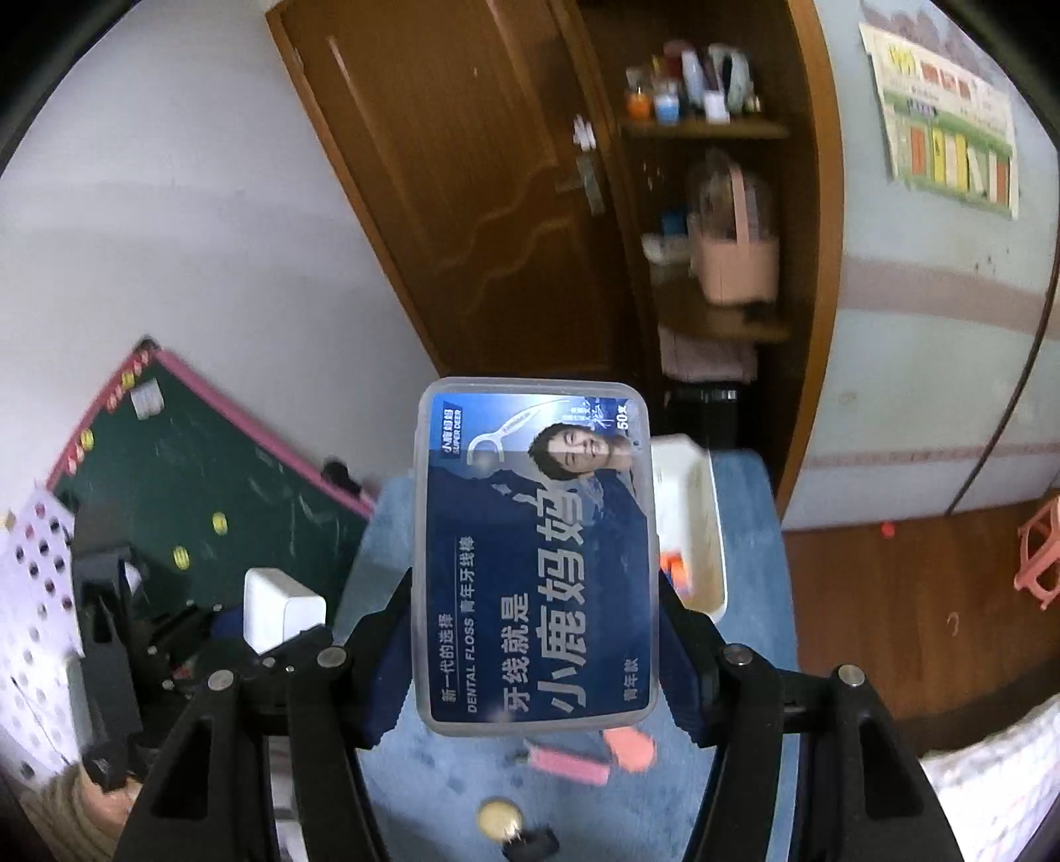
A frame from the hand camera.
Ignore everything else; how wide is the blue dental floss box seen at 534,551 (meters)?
~0.057 m
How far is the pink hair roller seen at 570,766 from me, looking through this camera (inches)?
~13.8 in
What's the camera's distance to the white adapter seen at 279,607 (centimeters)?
~17.8 cm
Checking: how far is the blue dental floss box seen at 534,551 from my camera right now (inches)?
~3.6 in
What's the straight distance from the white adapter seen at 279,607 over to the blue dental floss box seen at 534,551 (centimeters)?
~17.1 cm
